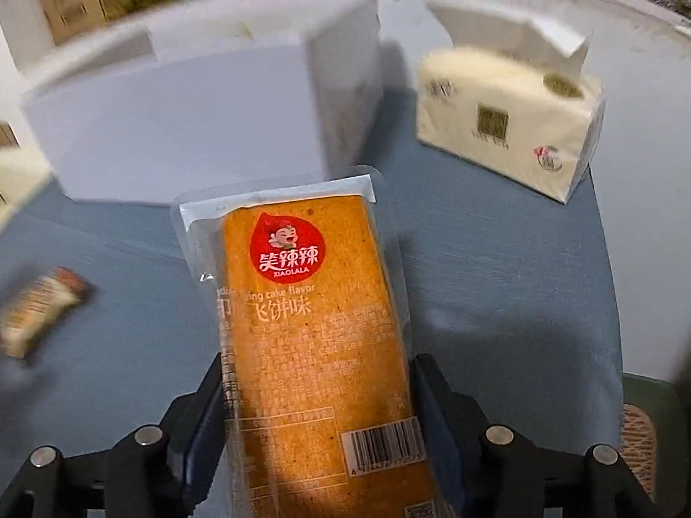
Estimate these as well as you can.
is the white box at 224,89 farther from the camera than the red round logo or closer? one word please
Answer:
farther
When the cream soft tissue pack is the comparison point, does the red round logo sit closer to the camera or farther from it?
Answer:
closer
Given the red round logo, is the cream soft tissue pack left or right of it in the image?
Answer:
right
